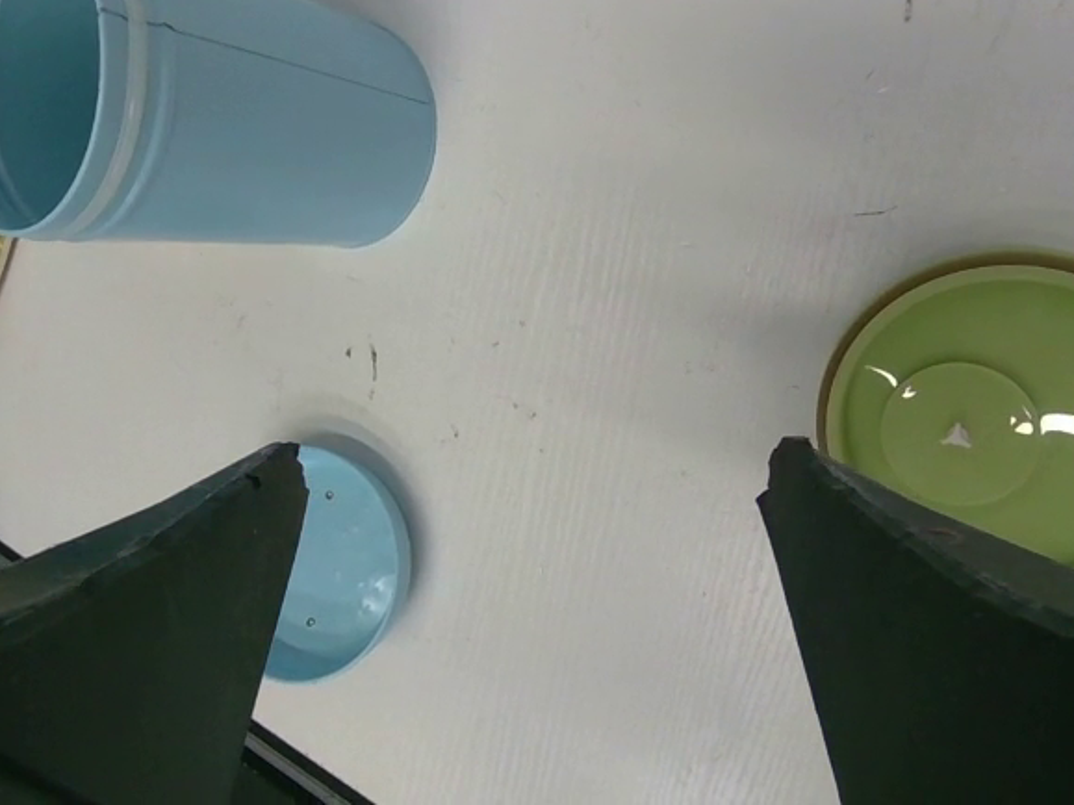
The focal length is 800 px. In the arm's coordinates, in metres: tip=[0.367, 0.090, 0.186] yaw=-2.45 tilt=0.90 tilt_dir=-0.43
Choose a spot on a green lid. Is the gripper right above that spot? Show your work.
Green lid: pixel (1021, 412)
Spot straight below the gripper: (760, 375)
Gap right in the picture: about 0.084 m
Gap up in the picture: about -0.007 m
Picture right, in the arm's axes = (cos(yaw), sin(yaw)) = (cos(-2.45), sin(-2.45)) = (-0.770, -0.638)
Picture up, in the arm's axes = (-sin(yaw), cos(yaw)) = (0.638, -0.770)
Move = gap right * picture right + gap up * picture up = 0.084 * (-0.770, -0.638) + (-0.007) * (0.638, -0.770) = (-0.069, -0.048) m
Goal = tip + move = (0.367, 0.090) + (-0.069, -0.048) = (0.298, 0.042) m
Distance to move = sqrt((-0.069)^2 + (-0.048)^2) = 0.084 m
Lined up (within 0.02 m)? 0.084 >= 0.02, so no
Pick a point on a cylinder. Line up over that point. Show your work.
Cylinder: pixel (179, 101)
Spot straight below the gripper: (760, 375)
Gap right in the picture: about -0.143 m
Gap up in the picture: about 0.090 m
Picture right, in the arm's axes = (cos(yaw), sin(yaw)) = (cos(-2.45), sin(-2.45)) = (-0.770, -0.638)
Picture up, in the arm's axes = (-sin(yaw), cos(yaw)) = (0.638, -0.770)
Move = gap right * picture right + gap up * picture up = -0.143 * (-0.770, -0.638) + 0.090 * (0.638, -0.770) = (0.168, 0.022) m
Goal = tip + move = (0.367, 0.090) + (0.168, 0.022) = (0.535, 0.112) m
Distance to move = sqrt(0.168^2 + 0.022^2) = 0.169 m
Already lined up (within 0.02 m)? 0.169 >= 0.02, so no
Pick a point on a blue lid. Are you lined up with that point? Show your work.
Blue lid: pixel (347, 564)
Spot straight below the gripper: (760, 375)
Gap right in the picture: about -0.200 m
Gap up in the picture: about -0.103 m
Picture right, in the arm's axes = (cos(yaw), sin(yaw)) = (cos(-2.45), sin(-2.45)) = (-0.770, -0.638)
Picture up, in the arm's axes = (-sin(yaw), cos(yaw)) = (0.638, -0.770)
Move = gap right * picture right + gap up * picture up = -0.200 * (-0.770, -0.638) + (-0.103) * (0.638, -0.770) = (0.088, 0.207) m
Goal = tip + move = (0.367, 0.090) + (0.088, 0.207) = (0.455, 0.297) m
Distance to move = sqrt(0.088^2 + 0.207^2) = 0.225 m
Lined up (within 0.02 m)? 0.225 >= 0.02, so no
